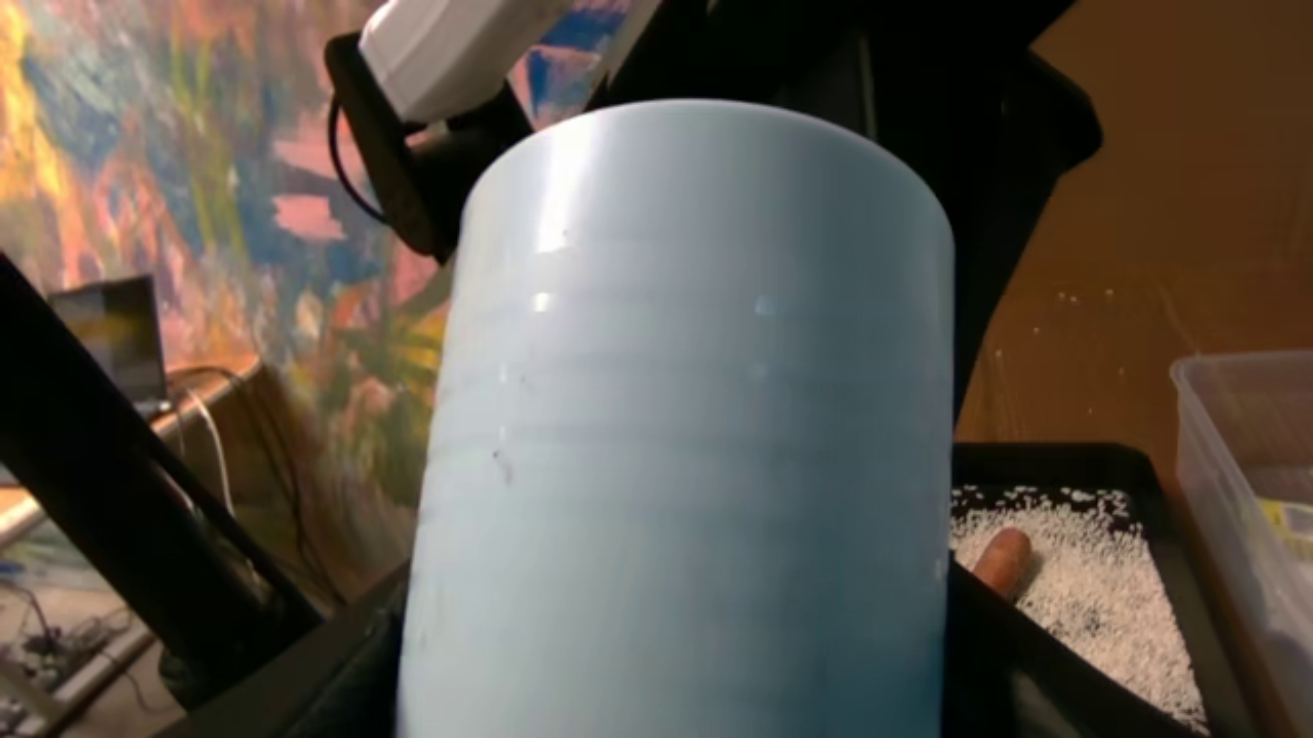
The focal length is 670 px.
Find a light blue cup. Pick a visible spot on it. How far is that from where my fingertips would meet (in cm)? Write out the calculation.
Where the fingertips would meet: at (649, 610), depth ≈ 9.5 cm
Light blue cup: at (682, 550), depth ≈ 6.2 cm
Forward = object depth - fingertip depth = 6.2 - 9.5 = -3.3 cm
Right of the fingertips ≈ 0.3 cm
Down from the fingertips ≈ -1.8 cm
Straight-line distance = √(forward² + right² + down²) = √((-3.3)² + 0.3² + (-1.8)²) = 3.8 cm
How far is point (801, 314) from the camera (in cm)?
6.8
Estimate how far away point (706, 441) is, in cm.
6.4
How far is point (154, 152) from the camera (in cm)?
117.0
